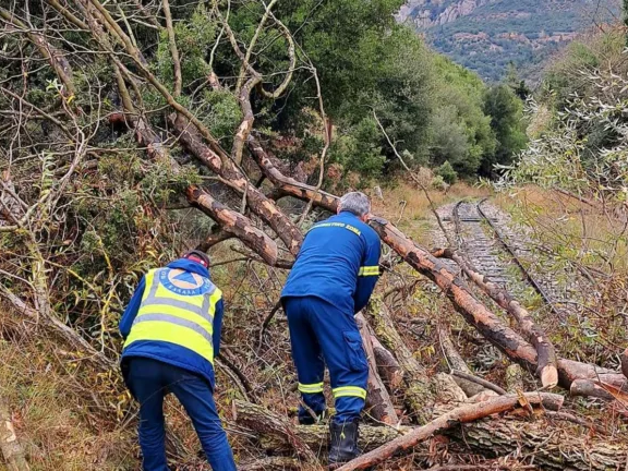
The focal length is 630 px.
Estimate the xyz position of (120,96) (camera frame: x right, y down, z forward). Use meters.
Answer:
(-2.05, -1.48, 6.91)

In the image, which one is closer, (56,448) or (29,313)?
(56,448)

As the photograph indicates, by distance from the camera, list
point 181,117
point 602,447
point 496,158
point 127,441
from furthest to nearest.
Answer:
point 496,158
point 181,117
point 127,441
point 602,447

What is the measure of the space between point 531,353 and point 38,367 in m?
3.47

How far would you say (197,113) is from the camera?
756 centimetres

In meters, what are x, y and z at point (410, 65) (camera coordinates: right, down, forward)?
(3.93, -6.89, 25.50)

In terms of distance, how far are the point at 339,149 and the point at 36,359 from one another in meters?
9.76

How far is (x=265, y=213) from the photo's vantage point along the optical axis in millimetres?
6267

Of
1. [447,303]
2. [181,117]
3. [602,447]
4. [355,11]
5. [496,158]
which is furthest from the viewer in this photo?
[496,158]

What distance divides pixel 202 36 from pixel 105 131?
1.79 m

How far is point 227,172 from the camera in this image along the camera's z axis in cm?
665

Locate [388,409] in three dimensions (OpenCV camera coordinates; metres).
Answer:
(0.54, 1.25, 4.52)

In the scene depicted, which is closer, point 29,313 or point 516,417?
point 516,417

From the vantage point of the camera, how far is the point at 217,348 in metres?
4.08

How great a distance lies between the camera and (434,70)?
94.5 feet

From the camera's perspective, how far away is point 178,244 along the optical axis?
6.20 m

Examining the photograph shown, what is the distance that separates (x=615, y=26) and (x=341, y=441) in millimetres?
18796

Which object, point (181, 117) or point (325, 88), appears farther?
point (325, 88)

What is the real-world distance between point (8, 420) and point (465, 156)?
3220 centimetres

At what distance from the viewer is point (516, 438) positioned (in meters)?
3.60

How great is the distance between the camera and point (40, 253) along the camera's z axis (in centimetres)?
490

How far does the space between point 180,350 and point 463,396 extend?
211 centimetres

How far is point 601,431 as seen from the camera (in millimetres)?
3698
